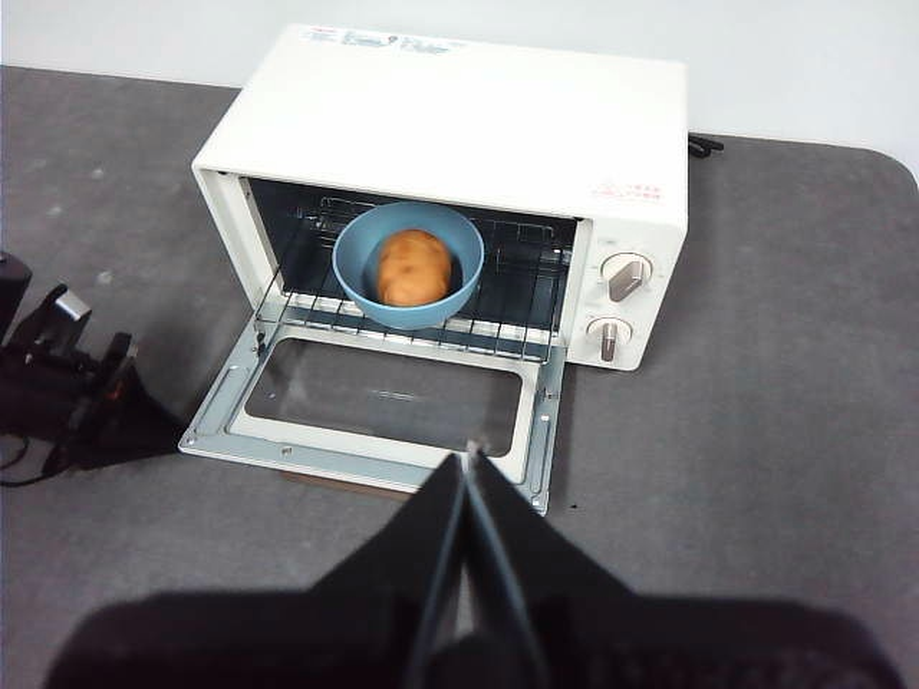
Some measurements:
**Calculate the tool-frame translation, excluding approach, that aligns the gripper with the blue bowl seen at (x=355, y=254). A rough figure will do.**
left: 9 cm; down: 5 cm

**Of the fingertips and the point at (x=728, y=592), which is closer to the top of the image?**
the fingertips

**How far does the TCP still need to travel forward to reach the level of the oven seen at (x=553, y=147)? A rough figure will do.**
roughly 39 cm

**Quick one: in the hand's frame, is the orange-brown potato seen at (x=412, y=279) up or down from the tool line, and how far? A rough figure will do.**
down: 6 cm

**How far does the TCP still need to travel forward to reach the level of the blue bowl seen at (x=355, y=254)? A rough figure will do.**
roughly 40 cm

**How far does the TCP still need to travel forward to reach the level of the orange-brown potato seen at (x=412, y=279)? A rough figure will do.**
roughly 36 cm

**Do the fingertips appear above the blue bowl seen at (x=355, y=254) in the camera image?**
no

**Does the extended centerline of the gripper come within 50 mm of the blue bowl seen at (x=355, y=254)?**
no

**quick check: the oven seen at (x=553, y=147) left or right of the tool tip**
right

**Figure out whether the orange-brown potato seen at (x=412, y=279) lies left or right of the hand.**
left

